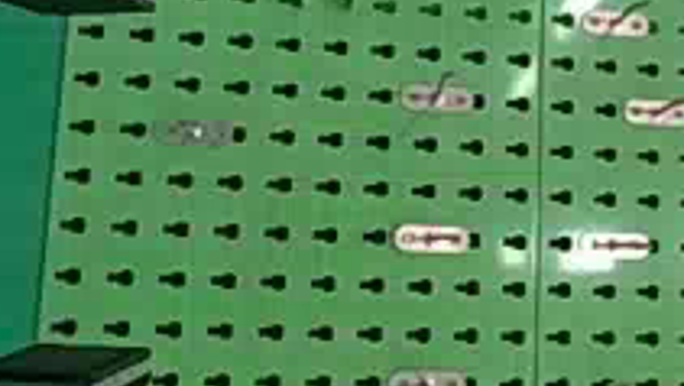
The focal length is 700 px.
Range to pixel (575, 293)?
about 31.6 in
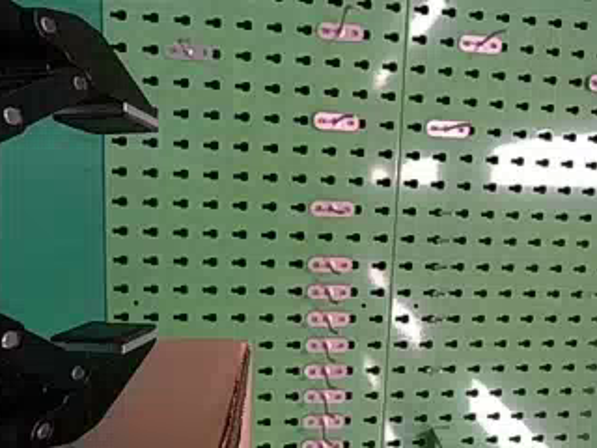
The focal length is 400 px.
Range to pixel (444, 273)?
about 31.8 in
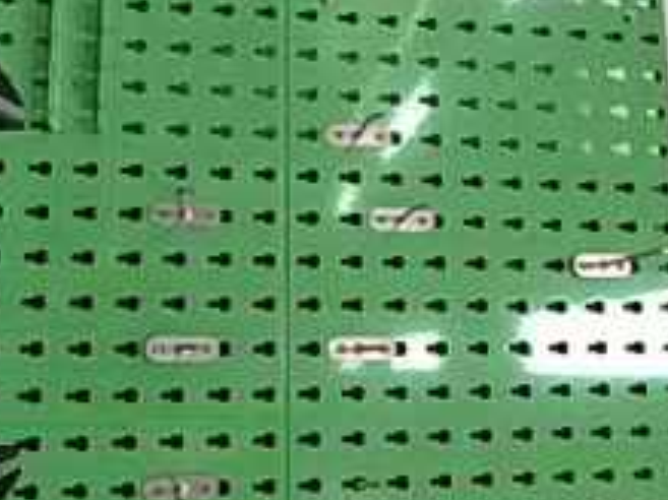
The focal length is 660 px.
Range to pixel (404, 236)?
about 33.9 in
